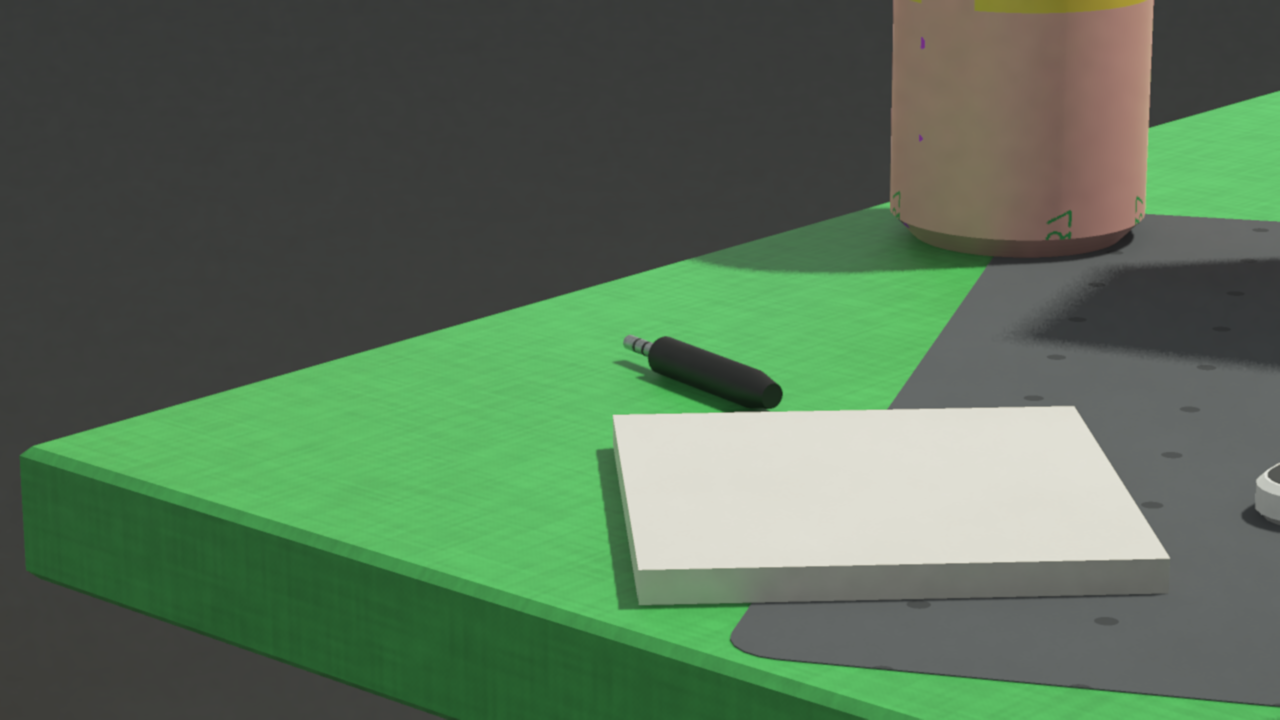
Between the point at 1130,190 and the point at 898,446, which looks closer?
the point at 898,446

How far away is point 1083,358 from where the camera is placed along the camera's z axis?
0.766 meters

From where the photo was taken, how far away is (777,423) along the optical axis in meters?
0.694

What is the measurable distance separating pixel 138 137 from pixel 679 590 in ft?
11.822

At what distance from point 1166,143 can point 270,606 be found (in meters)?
0.420

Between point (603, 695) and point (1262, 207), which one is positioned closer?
point (603, 695)

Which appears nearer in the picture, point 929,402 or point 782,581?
point 782,581

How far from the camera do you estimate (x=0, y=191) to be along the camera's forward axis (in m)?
3.856

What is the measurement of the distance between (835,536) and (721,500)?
0.030 m

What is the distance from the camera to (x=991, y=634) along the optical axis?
59.3cm

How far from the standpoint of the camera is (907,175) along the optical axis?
86.5cm

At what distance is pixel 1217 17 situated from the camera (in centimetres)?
493.9

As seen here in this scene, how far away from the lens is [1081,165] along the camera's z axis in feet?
2.780

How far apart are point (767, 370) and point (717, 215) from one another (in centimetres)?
297.6

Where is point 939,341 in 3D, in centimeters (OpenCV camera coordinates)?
(7.0, -0.4, 78.0)

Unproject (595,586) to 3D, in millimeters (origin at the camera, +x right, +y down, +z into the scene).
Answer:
(-8, 42, 619)

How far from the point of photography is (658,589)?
1.994 ft
